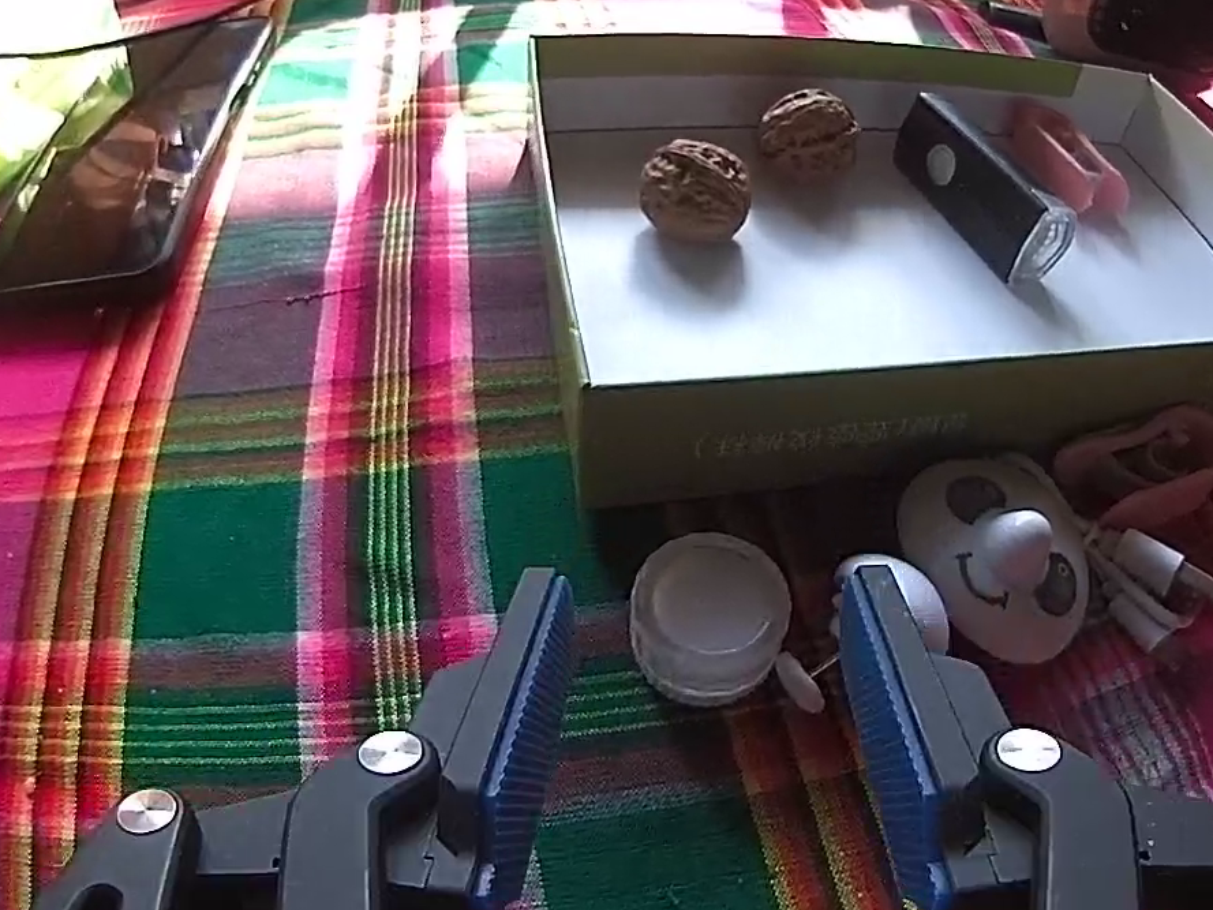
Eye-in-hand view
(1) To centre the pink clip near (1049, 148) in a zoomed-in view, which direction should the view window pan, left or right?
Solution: Right.
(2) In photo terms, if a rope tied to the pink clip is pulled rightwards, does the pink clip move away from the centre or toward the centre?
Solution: Away from the centre.
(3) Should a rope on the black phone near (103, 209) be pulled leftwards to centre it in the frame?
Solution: No.
